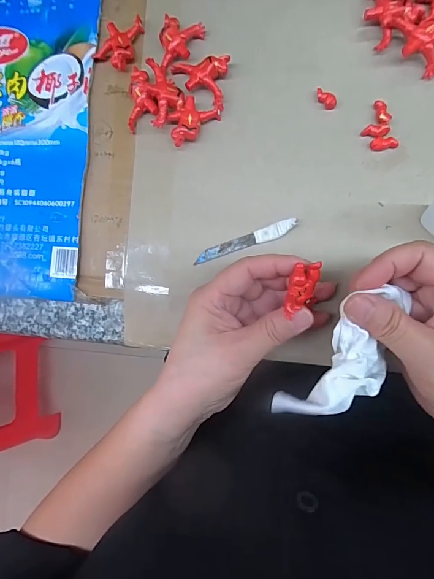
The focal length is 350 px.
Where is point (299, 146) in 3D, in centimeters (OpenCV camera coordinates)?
(6.3, -10.8, 26.4)

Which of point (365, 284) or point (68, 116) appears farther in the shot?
point (68, 116)

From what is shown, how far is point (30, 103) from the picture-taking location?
30.5 cm

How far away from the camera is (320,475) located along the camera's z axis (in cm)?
20.0

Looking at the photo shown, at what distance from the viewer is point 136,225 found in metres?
0.286

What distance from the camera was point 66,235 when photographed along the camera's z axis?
292 mm

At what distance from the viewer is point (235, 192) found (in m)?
0.271

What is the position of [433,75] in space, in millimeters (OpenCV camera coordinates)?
(154, -152, 248)

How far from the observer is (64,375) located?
112.2 cm

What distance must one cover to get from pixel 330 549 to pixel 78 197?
11.45 inches

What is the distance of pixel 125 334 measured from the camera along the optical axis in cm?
29.1

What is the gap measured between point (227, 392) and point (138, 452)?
78 millimetres

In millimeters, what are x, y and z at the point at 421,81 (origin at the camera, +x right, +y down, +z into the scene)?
(149, -152, 253)

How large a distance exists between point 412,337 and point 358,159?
14.4 centimetres

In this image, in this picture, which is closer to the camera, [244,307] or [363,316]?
[363,316]

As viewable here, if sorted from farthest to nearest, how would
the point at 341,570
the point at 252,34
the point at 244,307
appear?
the point at 252,34
the point at 244,307
the point at 341,570

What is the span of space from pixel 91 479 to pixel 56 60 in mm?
344

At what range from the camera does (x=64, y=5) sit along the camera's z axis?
30.5 cm

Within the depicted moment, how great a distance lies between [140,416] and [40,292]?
0.138m

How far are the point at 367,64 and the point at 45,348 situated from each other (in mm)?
1091

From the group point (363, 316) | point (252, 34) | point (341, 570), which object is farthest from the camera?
point (252, 34)

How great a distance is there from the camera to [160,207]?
0.929ft

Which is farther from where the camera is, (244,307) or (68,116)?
(68,116)
